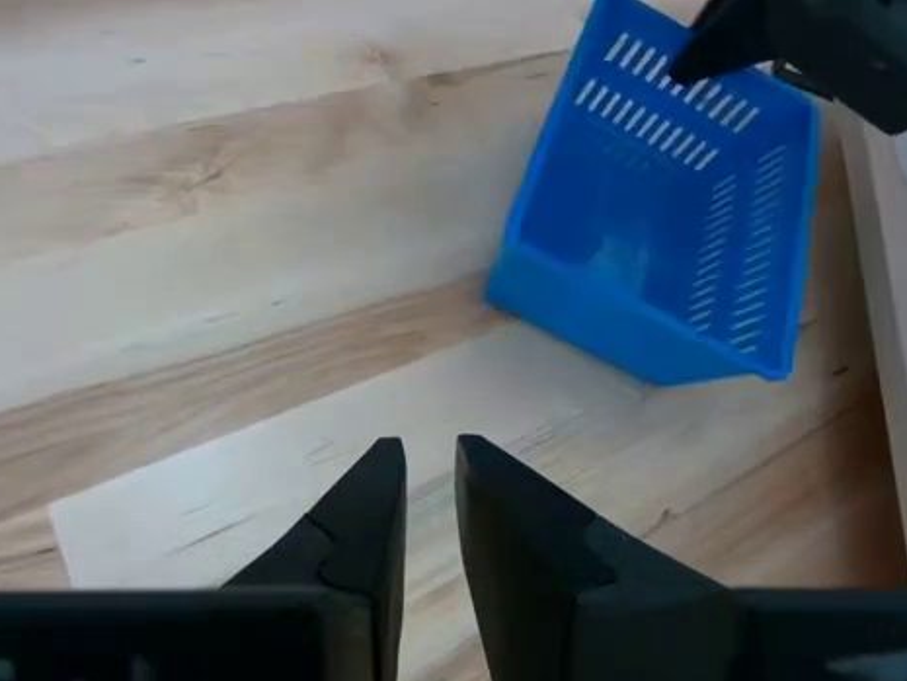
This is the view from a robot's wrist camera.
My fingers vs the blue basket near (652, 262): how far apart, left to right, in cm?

right by 12 cm

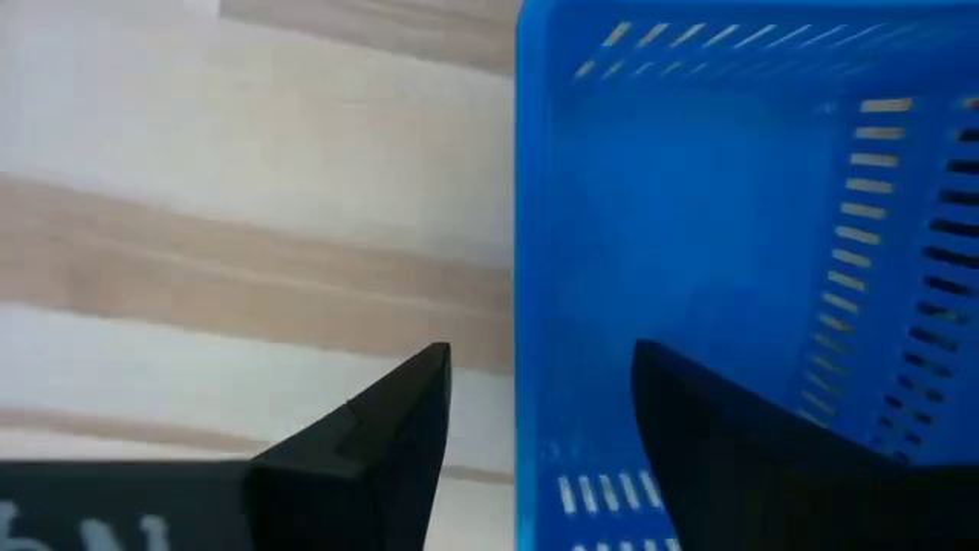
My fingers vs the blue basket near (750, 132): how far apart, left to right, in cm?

right by 6 cm

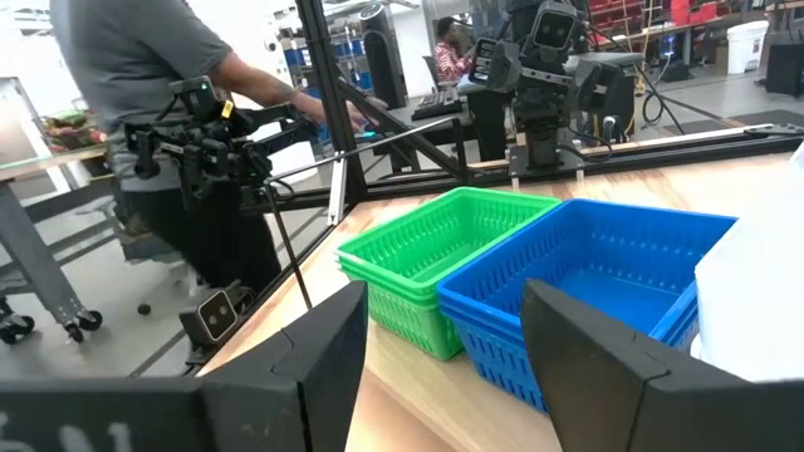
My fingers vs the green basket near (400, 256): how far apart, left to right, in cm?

left by 2 cm

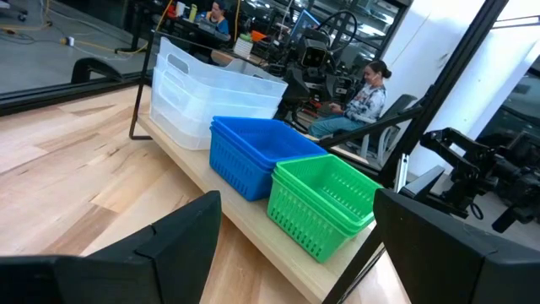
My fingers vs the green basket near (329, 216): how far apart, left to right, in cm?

right by 5 cm

